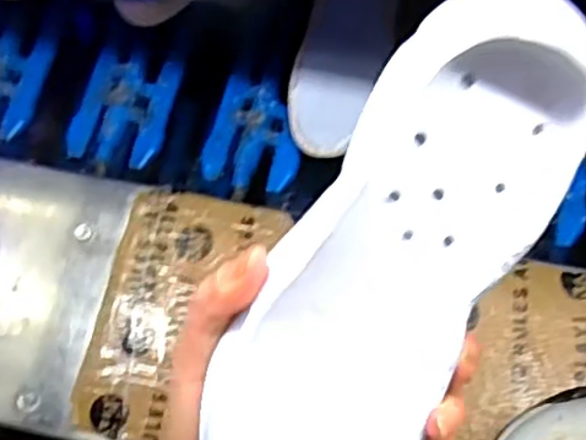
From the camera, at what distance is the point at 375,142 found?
27.6cm

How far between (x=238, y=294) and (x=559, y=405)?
38.8 cm

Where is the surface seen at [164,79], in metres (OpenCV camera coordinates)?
(-0.124, -0.138, 0.798)

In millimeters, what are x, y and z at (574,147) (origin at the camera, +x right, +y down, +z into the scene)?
(100, -26, 264)

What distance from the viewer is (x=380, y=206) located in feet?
0.915

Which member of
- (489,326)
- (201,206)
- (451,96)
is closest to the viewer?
(451,96)

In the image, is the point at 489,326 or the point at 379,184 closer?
the point at 379,184

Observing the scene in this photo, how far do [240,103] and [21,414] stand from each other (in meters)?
0.344

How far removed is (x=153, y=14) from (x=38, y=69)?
179 millimetres

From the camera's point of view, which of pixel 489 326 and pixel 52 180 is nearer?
pixel 489 326

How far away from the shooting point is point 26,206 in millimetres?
739

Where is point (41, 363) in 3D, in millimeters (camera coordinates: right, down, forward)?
(-211, 123, 669)

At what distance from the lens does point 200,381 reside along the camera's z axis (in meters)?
0.291

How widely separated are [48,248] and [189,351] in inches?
18.12

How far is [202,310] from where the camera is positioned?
282 mm

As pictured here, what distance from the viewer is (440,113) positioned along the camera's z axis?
27.1 centimetres

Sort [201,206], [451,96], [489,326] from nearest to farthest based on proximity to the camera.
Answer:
[451,96] → [489,326] → [201,206]

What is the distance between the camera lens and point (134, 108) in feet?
2.588

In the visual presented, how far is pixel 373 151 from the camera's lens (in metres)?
0.276

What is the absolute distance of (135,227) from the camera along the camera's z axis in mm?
693

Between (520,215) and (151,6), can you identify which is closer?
(520,215)

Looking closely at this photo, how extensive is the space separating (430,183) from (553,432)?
1.218 feet

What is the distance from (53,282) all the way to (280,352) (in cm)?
46.0
